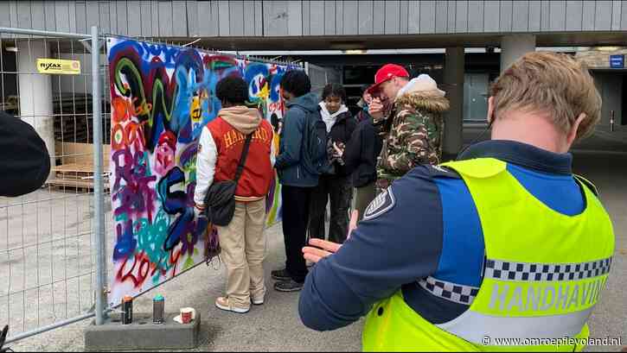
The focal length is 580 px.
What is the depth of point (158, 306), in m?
3.904
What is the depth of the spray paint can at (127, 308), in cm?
388.5
